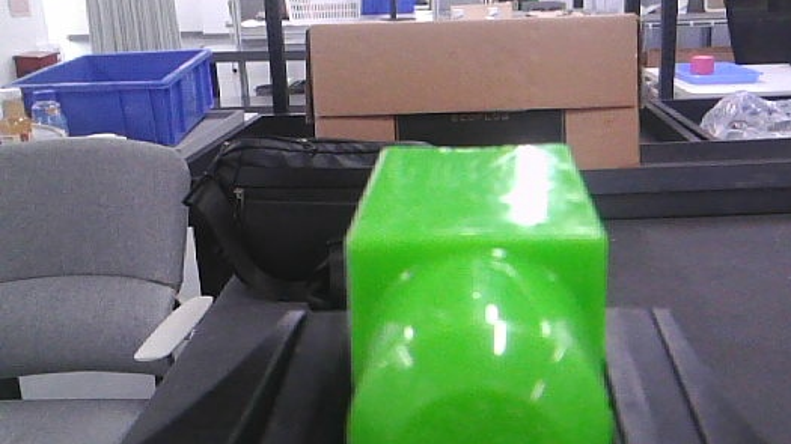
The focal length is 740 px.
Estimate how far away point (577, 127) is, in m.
1.040
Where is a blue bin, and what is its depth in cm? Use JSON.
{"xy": [113, 91], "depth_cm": 153.8}
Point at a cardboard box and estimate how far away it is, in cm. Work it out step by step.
Location: (475, 68)
Edges: (312, 96), (638, 91)
Span in pixels = √((638 - 312)² + (96 - 91)²) = 326 px
Actual span ≈ 45.0 cm
Depth = focal length · actual span / span in pixels = 740 · 45.0 / 326 = 102.1 cm
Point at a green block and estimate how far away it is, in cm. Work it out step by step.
Location: (478, 228)
Edges: (352, 344), (605, 342)
Span in pixels = √((605 - 352)² + (344 - 342)²) = 253 px
Actual span ≈ 2.8 cm
Depth = focal length · actual span / span in pixels = 740 · 2.8 / 253 = 8.2 cm
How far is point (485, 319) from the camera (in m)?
0.076
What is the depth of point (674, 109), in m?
1.990
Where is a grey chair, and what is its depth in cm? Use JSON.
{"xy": [83, 256], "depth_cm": 126.0}
